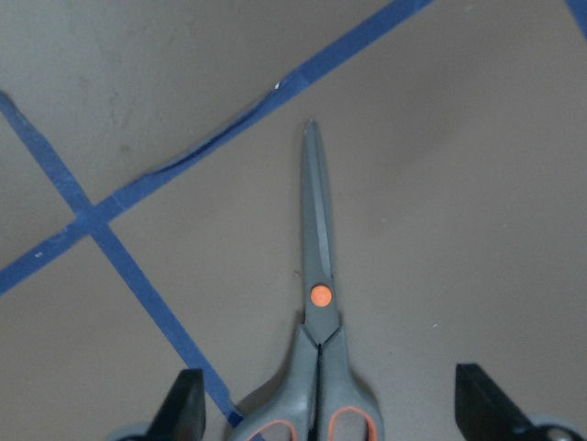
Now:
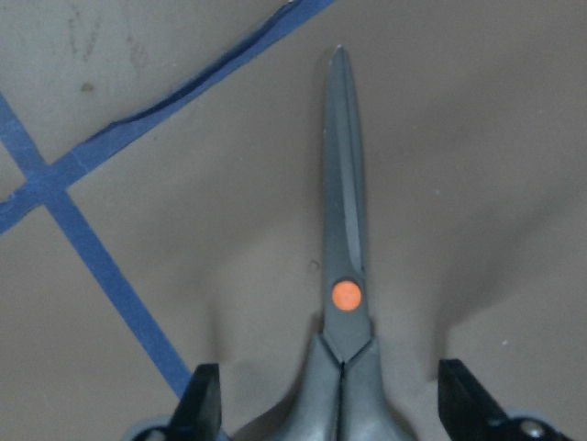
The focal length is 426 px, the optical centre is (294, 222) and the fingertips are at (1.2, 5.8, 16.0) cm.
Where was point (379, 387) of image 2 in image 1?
[346, 361]
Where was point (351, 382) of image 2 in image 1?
[326, 358]
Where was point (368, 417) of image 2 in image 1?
[338, 383]
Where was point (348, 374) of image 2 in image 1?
[323, 352]
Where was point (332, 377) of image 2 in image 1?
[312, 355]
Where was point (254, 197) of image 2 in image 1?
[250, 227]
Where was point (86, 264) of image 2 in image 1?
[123, 278]
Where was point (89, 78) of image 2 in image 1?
[126, 142]
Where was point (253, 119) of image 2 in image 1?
[249, 171]
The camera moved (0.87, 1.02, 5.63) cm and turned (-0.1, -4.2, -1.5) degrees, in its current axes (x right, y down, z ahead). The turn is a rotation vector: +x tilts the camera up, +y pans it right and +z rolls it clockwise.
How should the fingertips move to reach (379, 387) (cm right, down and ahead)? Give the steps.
Same point in image 1: (346, 361)
Lens distortion: small
Without the rotation = (346, 361) rotated by (0.1, 4.2, 1.5) degrees = (374, 364)
Disparity in y = 364 − 387 = -23 px
Pixels from centre = 364 − 222 = 142 px
Depth = (focal length × move down − pixels from centre × move ahead) ÷ disparity = (426 × 1.02 − 142 × 5.63) ÷ (-23) = (434.52 − 799.46) ÷ (-23) = -364.94 ÷ (-23) = 15.9 cm
Right of the camera = (x − centre x) × depth ÷ focal length = (379 − 294) × 15.9 ÷ 426 = 3.2 cm
Down from the camera = (y − centre y) × depth ÷ focal length = (387 − 222) × 15.9 ÷ 426 = 6.2 cm
Offset = (right, down, depth) − fingertips = (3.2, 6.2, 15.9) − (1.2, 5.8, 16.0) = (2.0, 0.4, -0.1) cm
Would the fingertips close on that exact spot? yes
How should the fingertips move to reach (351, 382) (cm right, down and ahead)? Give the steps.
Same point in image 1: (326, 358)
Lens distortion: small
Without the rotation = (326, 358) rotated by (0.1, 4.2, 1.5) degrees = (354, 359)
Disparity in y = 359 − 382 = -23 px
Pixels from centre = 359 − 222 = 137 px
Depth = (focal length × move down − pixels from centre × move ahead) ÷ disparity = (426 × 1.02 − 137 × 5.63) ÷ (-23) = (434.52 − 771.31) ÷ (-23) = -336.79 ÷ (-23) = 14.6 cm
Right of the camera = (x − centre x) × depth ÷ focal length = (351 − 294) × 14.6 ÷ 426 = 2.0 cm
Down from the camera = (y − centre y) × depth ÷ focal length = (382 − 222) × 14.6 ÷ 426 = 5.5 cm
Offset = (right, down, depth) − fingertips = (2.0, 5.5, 14.6) − (1.2, 5.8, 16.0) = (0.8, -0.3, -1.4) cm
Would the fingertips close on that exact spot? yes
